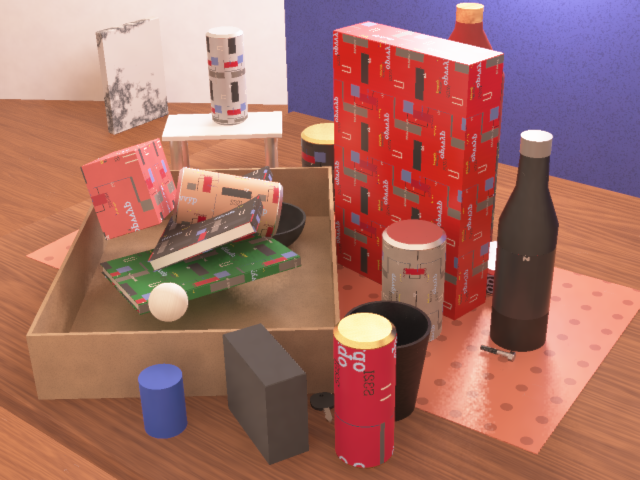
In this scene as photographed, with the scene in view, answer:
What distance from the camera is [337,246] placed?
3.712 ft

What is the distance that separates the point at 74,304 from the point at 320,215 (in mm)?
373

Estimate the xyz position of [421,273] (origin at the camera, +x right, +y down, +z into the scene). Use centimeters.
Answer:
(10.4, 3.4, 93.3)

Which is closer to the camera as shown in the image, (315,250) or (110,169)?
(110,169)

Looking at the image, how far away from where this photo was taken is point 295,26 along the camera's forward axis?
157.7 cm

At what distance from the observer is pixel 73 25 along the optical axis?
4017 millimetres

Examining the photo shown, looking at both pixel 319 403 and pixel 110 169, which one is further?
pixel 110 169

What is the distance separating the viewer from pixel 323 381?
0.900m

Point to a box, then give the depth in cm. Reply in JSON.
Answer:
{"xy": [130, 188], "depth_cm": 99.9}

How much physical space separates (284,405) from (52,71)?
11.970 ft

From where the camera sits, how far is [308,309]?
1042 millimetres

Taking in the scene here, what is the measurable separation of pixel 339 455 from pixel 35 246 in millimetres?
581

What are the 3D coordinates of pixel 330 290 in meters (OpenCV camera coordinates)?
(0.012, 0.060, 1.079)

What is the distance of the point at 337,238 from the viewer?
3.695ft

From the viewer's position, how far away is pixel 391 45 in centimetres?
95.3

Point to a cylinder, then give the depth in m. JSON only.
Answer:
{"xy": [163, 400], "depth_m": 0.832}

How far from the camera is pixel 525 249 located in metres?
0.909

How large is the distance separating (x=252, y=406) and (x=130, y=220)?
29.3 cm
